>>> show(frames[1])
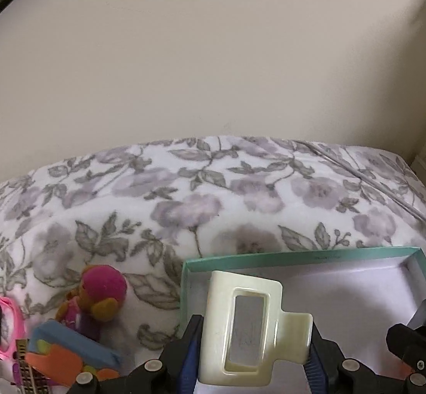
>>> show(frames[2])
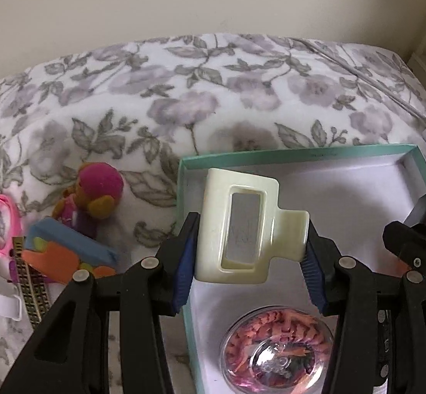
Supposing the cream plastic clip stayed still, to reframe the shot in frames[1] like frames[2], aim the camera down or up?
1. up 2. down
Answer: 2
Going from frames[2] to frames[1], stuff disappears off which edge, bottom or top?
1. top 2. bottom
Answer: 2
